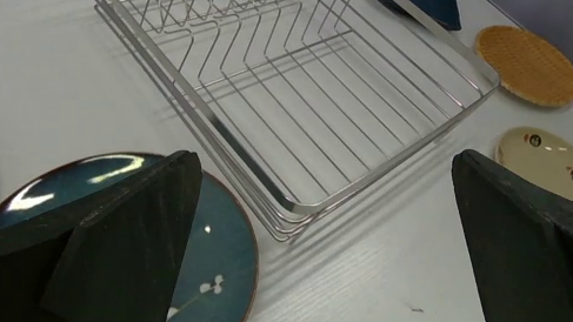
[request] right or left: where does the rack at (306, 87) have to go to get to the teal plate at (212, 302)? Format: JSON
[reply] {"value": "left"}
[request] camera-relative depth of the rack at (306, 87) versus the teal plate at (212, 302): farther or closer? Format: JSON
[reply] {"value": "farther"}
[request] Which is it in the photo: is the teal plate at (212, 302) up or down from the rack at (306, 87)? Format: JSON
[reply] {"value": "down"}
